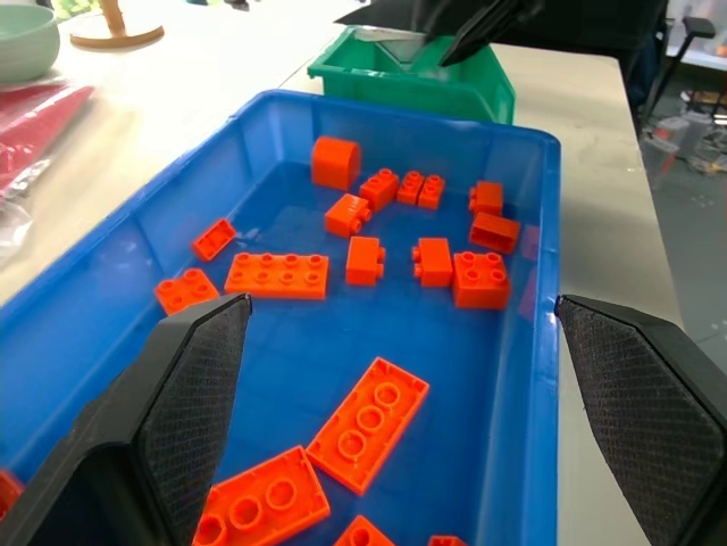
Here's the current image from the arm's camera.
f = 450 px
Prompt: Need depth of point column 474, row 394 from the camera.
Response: approximately 22.4 cm

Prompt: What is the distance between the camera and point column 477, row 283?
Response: approximately 25.6 cm

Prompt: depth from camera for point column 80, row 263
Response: approximately 21.1 cm

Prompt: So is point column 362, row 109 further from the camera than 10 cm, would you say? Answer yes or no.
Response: yes

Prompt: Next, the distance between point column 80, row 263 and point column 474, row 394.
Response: approximately 20.2 cm

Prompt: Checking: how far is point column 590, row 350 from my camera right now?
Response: approximately 8.7 cm

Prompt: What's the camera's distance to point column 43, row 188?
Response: approximately 36.2 cm

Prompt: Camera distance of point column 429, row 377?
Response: approximately 23.2 cm

